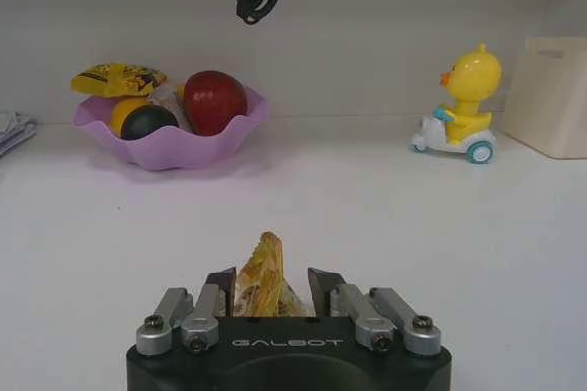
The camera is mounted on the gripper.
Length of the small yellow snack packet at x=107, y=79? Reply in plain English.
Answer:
In the real world, the longest dimension of the small yellow snack packet at x=107, y=79 is about 10.1 centimetres.
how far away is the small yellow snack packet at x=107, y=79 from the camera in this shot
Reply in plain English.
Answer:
From the lens, the small yellow snack packet at x=107, y=79 is about 45.7 centimetres away.
